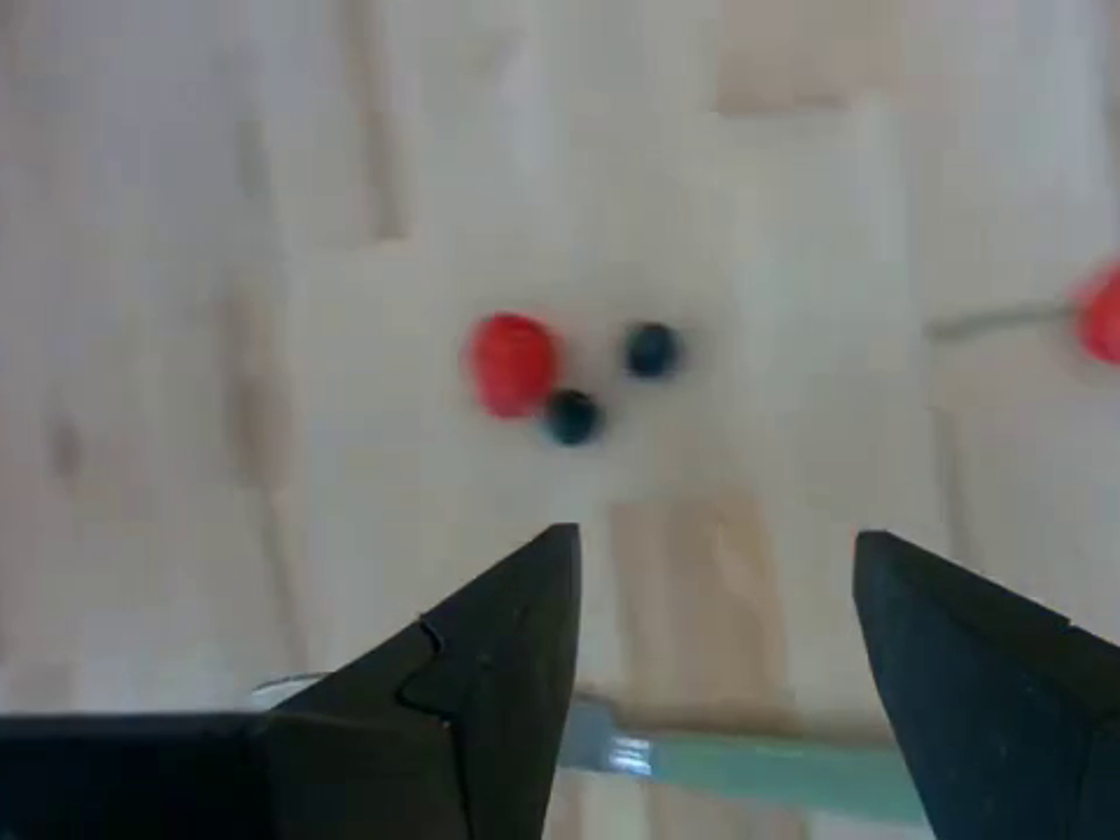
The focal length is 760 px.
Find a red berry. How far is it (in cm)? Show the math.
Pixel: (512, 351)
Edges: (514, 313), (514, 416)
Size in pixels = 416 - 313 = 103 px
True size: about 2.6 cm
Distance = focal length * true size / size in pixels = 760 * 2.6 / 103 = 19.2 cm
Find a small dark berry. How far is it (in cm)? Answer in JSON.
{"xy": [575, 416], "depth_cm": 19.4}
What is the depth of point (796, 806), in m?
0.188
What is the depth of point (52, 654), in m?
0.239
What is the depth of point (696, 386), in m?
0.196
